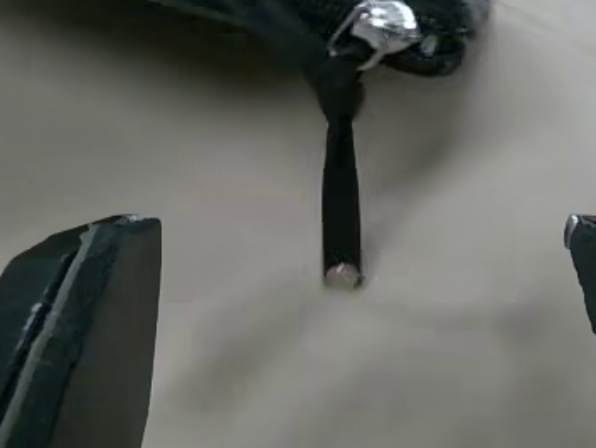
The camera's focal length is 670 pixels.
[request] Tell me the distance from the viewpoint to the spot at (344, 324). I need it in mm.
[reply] About 136 mm
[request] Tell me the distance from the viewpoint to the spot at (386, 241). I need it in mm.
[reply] About 150 mm
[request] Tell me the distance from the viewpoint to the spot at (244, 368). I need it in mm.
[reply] About 129 mm
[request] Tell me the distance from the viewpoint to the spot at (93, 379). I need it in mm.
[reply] About 67 mm
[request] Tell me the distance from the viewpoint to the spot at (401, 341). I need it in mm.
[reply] About 133 mm
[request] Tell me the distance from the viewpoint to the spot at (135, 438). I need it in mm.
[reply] About 82 mm
